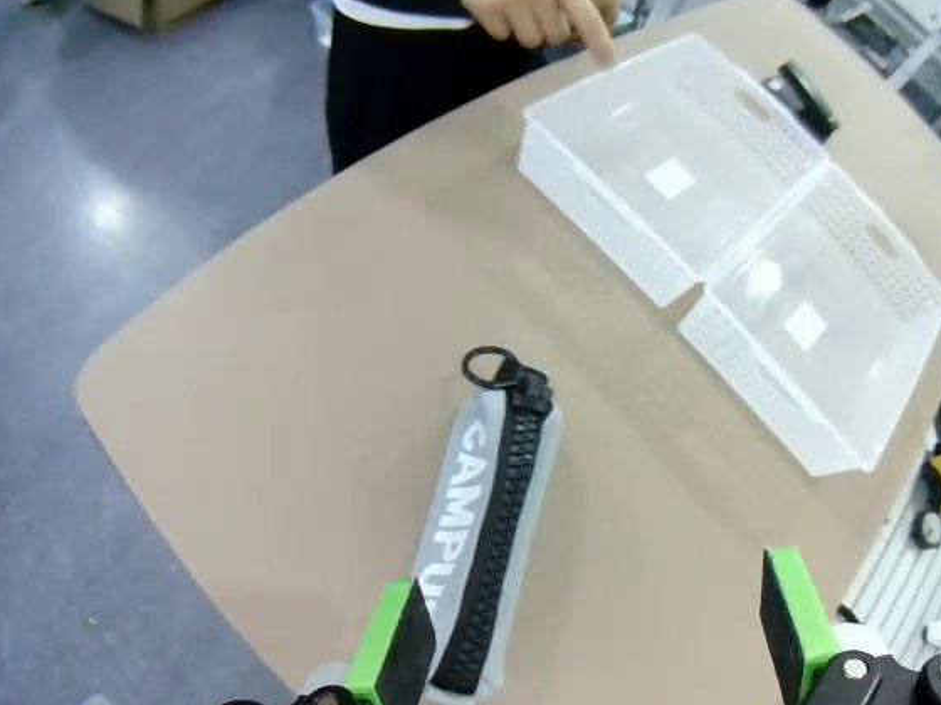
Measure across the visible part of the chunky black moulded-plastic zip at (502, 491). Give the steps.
Real size ≈ 21.0 cm
Opposite edges: (461, 694), (528, 368)
Size in pixels = √((528 - 461)² + (694 - 368)²) = 333 px
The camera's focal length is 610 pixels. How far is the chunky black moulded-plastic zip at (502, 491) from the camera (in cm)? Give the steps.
Depth = focal length · real size / size in pixels = 610 · 21.0 / 333 = 38.5 cm
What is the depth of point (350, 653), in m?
0.384
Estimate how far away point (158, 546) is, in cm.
114.7
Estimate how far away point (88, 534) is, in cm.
109.8
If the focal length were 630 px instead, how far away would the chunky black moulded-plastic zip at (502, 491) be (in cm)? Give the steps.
Depth = focal length · real size / size in pixels = 630 · 21.0 / 333 = 39.7 cm
